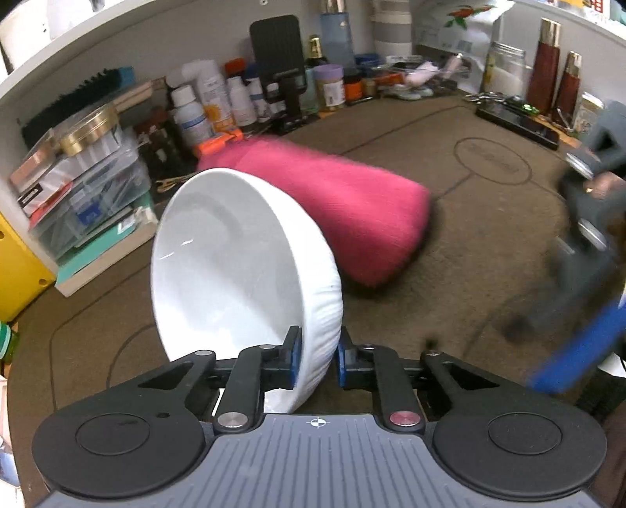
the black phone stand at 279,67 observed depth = 30.8 centimeters
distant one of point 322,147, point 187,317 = point 322,147
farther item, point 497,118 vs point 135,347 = point 497,118
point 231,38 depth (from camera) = 34.5 centimeters
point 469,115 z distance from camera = 37.1 centimeters
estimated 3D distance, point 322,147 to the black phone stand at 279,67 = 12.4 centimeters
